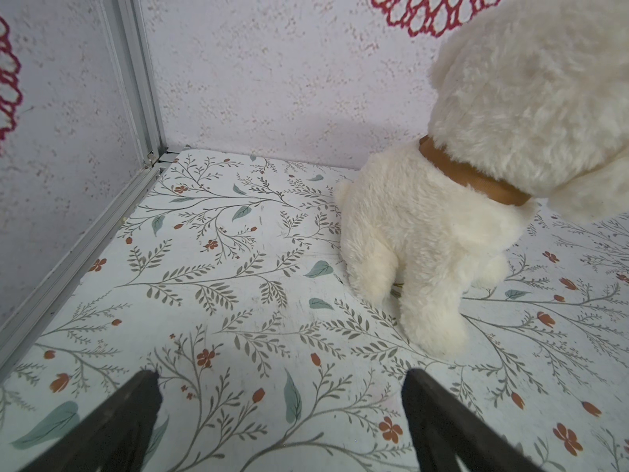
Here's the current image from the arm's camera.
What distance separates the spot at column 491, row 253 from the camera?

Around 19.6 centimeters.

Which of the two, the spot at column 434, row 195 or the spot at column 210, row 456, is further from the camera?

The spot at column 434, row 195.

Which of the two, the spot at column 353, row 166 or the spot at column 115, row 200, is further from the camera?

The spot at column 353, row 166.

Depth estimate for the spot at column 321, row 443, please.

Around 16.7 centimeters.

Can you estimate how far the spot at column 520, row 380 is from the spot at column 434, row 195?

Around 15.3 centimeters.

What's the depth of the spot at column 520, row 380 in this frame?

Around 22.2 centimeters.

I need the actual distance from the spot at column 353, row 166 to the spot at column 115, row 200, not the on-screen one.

Around 35.4 centimeters.

